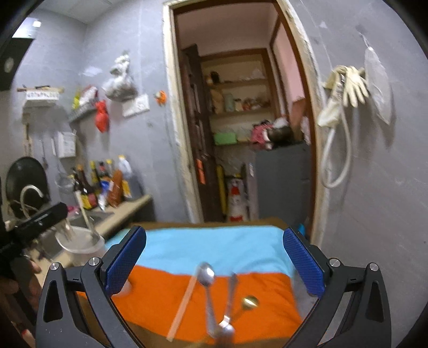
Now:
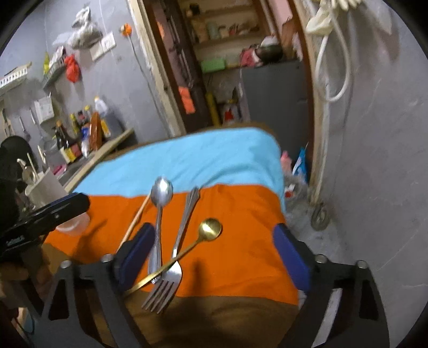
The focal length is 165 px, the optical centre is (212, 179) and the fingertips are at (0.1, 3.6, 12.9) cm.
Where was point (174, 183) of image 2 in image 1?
[215, 268]
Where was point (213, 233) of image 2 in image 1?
[253, 304]
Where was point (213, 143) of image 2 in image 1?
[244, 237]
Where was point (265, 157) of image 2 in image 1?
[282, 252]
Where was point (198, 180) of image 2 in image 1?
[236, 268]
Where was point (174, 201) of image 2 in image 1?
[217, 283]
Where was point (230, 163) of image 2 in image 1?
[259, 256]
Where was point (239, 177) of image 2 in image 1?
[266, 267]
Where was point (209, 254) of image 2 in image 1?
[252, 318]
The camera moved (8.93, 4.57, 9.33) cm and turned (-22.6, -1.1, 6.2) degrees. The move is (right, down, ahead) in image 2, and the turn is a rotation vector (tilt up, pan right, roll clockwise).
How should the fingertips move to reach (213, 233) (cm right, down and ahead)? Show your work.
Same point in image 1: (253, 304)
Lens distortion: too large to triangulate
Depth by eye ≈ 17.4 cm
Right of the camera ≈ 0.1 cm
Down from the camera ≈ 5.9 cm
Offset = (right, down, depth) − fingertips = (0.1, 5.9, 17.4) − (0.1, 3.6, 12.9) = (0.0, 2.3, 4.5) cm
Between the fingers? no
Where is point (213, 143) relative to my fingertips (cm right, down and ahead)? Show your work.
Same point in image 1: (244, 237)
Lens distortion: too large to triangulate
Depth by eye ≈ 30.7 cm
Right of the camera = (x − centre x) × depth ÷ focal length = (213 − 212) × 30.7 ÷ 165 = 0.2 cm
Down from the camera = (y − centre y) × depth ÷ focal length = (143 − 179) × 30.7 ÷ 165 = -6.7 cm
Offset = (right, down, depth) − fingertips = (0.2, -6.7, 30.7) − (0.1, 3.6, 12.9) = (0.1, -10.3, 17.8) cm
Between the fingers? no
